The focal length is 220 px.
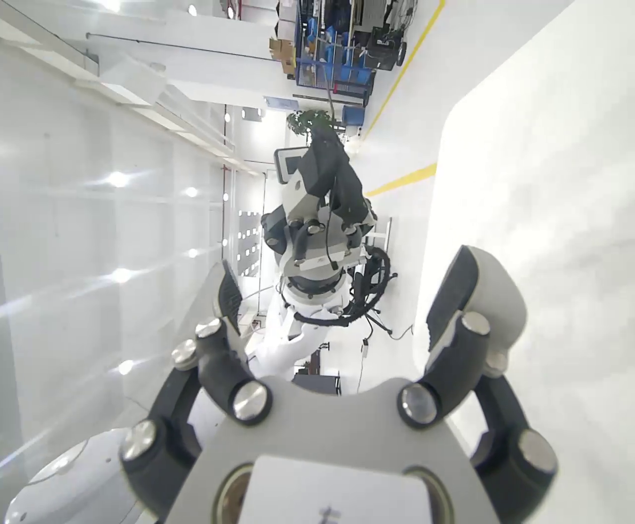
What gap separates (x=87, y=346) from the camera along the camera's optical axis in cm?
350.4

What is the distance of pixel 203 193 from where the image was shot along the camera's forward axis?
595.8 cm

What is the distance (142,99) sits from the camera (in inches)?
162.43

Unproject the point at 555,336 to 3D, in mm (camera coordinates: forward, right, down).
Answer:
(229, 227, 94)

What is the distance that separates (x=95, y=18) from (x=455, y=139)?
23.397 feet

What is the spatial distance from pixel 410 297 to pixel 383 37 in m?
3.434

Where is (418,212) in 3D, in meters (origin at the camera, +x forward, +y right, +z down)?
(2.164, 0.806, -0.323)

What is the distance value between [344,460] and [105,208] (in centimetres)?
552.4

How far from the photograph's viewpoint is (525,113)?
0.295 metres

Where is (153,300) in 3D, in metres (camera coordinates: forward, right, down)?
(4.573, -3.806, 1.157)

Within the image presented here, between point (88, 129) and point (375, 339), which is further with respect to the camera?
point (88, 129)

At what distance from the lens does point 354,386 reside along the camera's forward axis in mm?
3720

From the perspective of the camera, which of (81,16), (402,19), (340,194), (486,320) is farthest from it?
(81,16)

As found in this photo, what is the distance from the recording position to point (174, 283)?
16.536 feet

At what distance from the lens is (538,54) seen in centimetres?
28.2

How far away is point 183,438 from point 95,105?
5.874m

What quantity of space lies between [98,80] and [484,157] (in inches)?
250.34

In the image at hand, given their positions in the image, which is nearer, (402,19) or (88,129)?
(402,19)

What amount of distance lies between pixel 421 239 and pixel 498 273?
2.105 metres

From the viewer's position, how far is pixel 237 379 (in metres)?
0.064

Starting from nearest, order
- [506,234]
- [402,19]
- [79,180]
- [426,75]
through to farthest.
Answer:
[506,234], [426,75], [402,19], [79,180]

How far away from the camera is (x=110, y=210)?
152.58 inches

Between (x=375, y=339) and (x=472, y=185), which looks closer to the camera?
(x=472, y=185)
